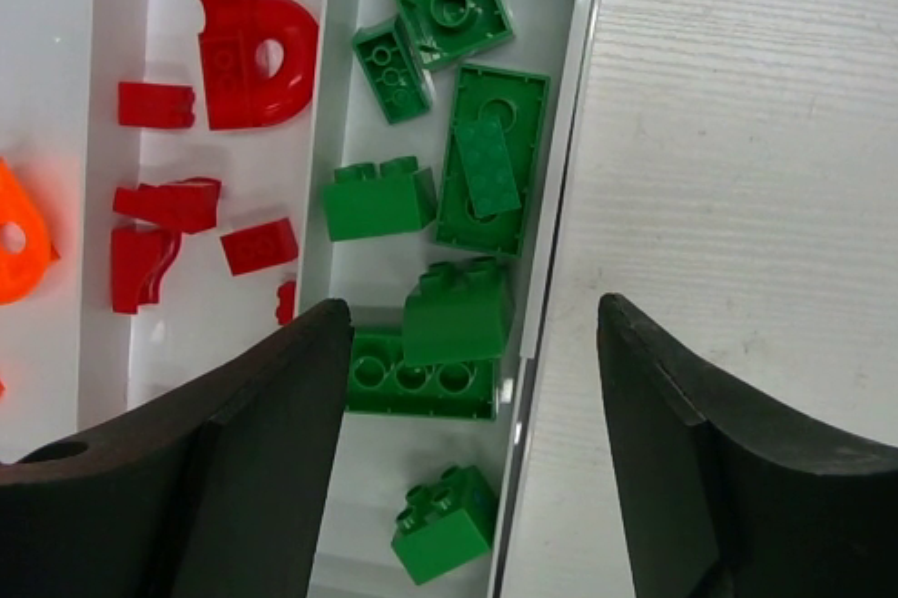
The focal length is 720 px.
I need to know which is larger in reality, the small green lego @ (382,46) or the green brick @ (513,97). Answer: green brick
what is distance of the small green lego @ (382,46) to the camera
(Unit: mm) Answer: 244
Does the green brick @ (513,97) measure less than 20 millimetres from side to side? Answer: No.
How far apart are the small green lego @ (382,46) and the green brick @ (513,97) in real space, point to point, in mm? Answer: 48
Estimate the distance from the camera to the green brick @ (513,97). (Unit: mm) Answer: 245
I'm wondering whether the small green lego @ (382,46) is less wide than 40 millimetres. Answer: Yes.
